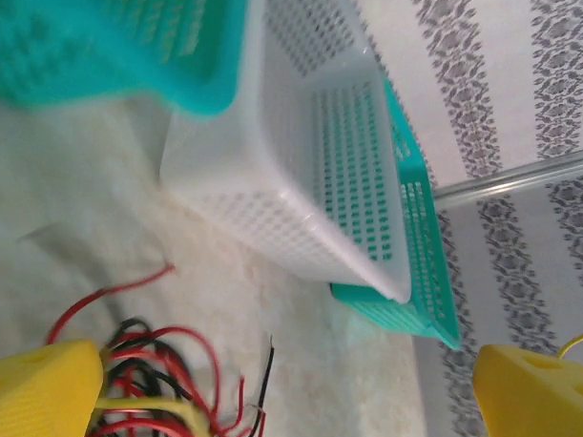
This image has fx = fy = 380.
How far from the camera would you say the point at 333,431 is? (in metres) 0.374 metres.
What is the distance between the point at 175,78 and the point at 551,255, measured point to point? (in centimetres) 82.9 centimetres.
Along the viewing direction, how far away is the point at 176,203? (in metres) 0.262 metres.
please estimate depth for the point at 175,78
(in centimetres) 12.6 centimetres.
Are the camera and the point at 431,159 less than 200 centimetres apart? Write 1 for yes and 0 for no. 1
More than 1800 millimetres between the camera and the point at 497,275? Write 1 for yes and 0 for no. 0
